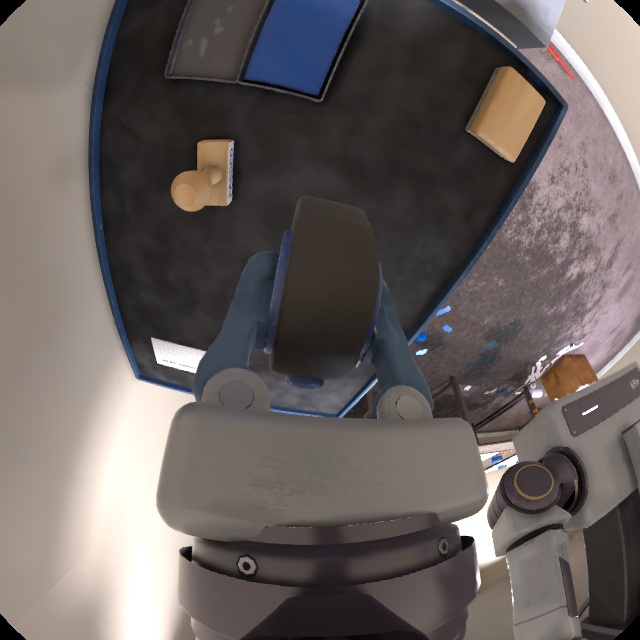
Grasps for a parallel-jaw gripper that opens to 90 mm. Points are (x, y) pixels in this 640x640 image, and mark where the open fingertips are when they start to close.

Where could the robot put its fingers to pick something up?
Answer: [[184, 156], [221, 207]]

